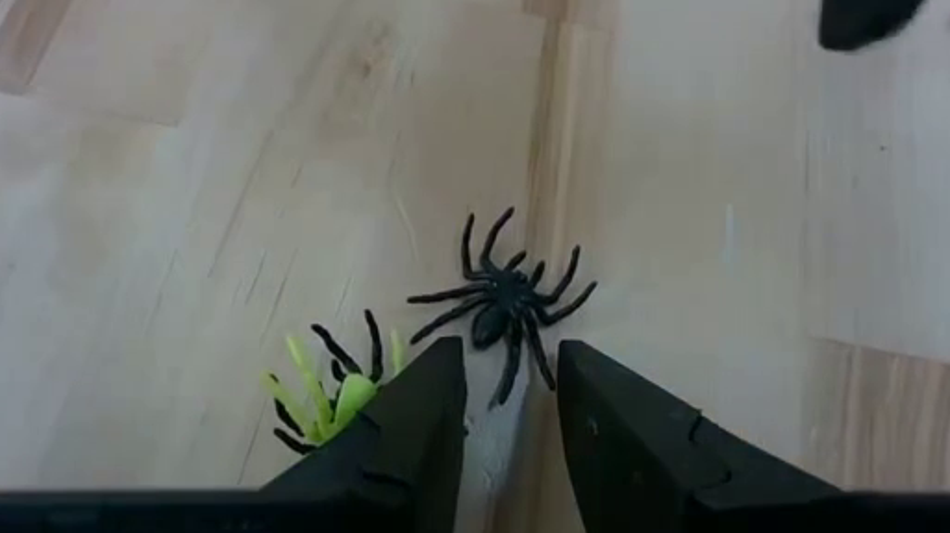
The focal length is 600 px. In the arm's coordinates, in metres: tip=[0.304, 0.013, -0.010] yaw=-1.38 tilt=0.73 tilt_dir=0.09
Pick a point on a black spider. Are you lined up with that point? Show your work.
Black spider: pixel (502, 300)
Where the gripper would land if lowered vertically: (511, 366)
Gap right in the image: about -0.002 m
Gap up in the image: about 0.013 m
Image right, in the arm's axes = (cos(yaw), sin(yaw)) = (cos(-1.38), sin(-1.38)) = (0.190, -0.982)
Image up, in the arm's axes = (-sin(yaw), cos(yaw)) = (0.982, 0.190)
Move = gap right * image right + gap up * image up = -0.002 * (0.190, -0.982) + 0.013 * (0.982, 0.190) = (0.012, 0.004) m
New position = tip + move = (0.304, 0.013) + (0.012, 0.004) = (0.316, 0.017) m
Length of the move = sqrt(0.012^2 + 0.004^2) = 0.013 m
Lined up (within 0.02 m)? 0.013 < 0.02, so yes
